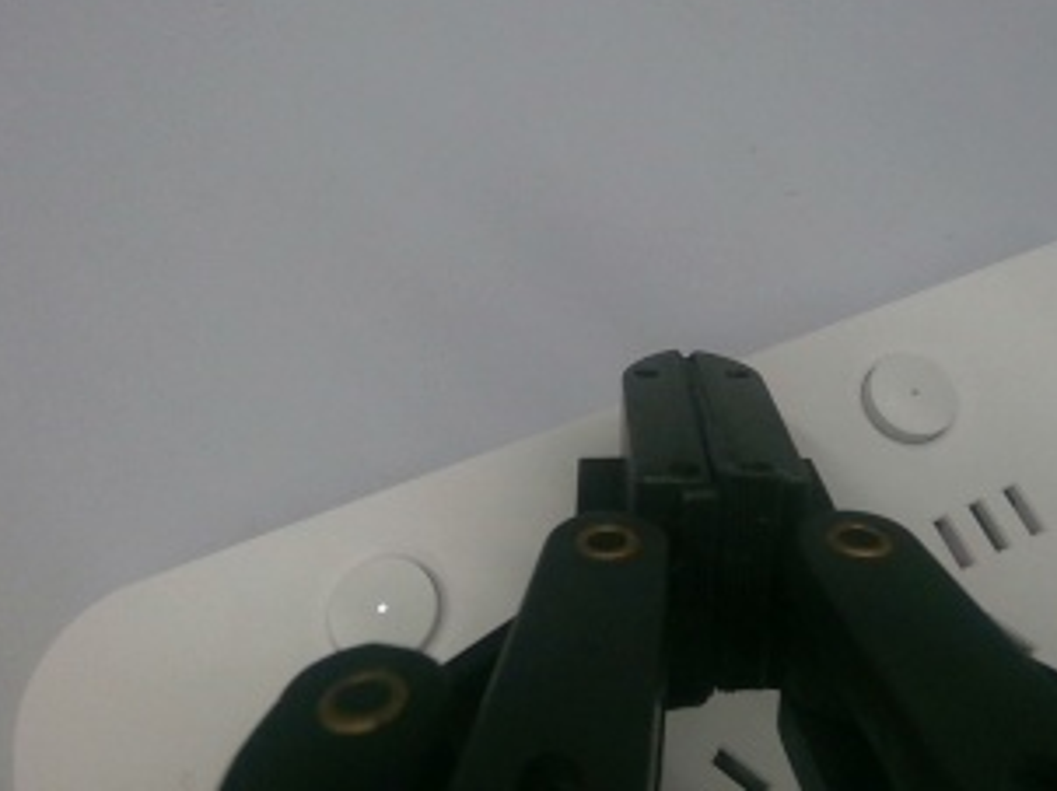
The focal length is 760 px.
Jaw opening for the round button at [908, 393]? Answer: ~14 mm
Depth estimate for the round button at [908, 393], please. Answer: ~117 mm
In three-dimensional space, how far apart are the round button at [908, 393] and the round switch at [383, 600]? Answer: ~83 mm
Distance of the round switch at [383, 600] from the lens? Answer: ~101 mm
